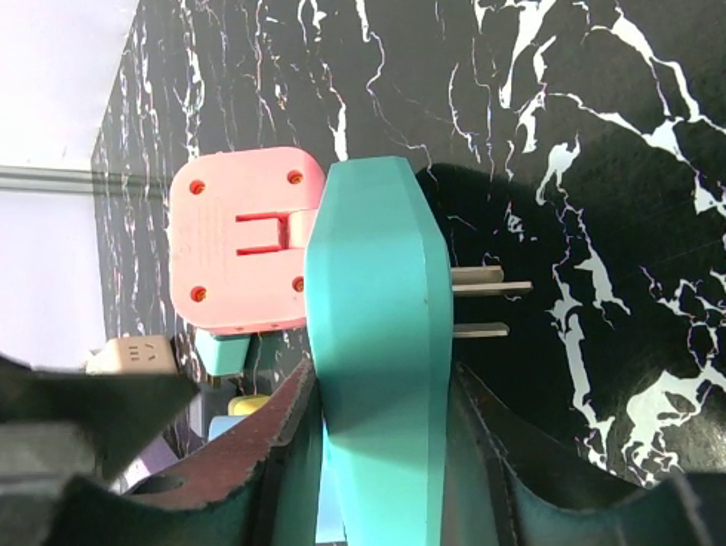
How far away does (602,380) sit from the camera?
0.17 metres

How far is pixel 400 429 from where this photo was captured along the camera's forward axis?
0.455 ft

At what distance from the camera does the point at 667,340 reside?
0.15 metres

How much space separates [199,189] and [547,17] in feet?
0.44

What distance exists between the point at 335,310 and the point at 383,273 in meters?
0.01

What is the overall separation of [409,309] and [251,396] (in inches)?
10.42

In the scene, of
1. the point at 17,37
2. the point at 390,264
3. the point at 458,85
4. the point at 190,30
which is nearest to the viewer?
the point at 390,264

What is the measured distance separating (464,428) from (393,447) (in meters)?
0.04

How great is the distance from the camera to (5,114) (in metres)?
0.81

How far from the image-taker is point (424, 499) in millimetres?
155

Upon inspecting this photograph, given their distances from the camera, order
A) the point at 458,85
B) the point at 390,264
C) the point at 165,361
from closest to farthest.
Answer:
the point at 390,264 < the point at 458,85 < the point at 165,361

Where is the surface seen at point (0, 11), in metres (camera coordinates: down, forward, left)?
(-0.275, 0.639, 0.381)

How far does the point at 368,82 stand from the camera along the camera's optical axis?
272 mm

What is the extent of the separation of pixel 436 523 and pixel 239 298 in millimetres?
99

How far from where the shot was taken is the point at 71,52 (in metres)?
0.72

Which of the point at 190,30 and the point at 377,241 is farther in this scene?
the point at 190,30

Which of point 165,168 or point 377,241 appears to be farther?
point 165,168

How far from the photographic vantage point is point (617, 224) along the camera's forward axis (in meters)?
0.16

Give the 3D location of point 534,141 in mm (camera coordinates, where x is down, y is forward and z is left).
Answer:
(-43, 189, -56)

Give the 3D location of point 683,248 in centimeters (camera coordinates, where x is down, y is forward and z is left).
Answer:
(-0.6, 14.6, -8.3)

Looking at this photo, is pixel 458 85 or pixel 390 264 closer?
pixel 390 264

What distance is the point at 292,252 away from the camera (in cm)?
20.6

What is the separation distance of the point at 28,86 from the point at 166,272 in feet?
1.25
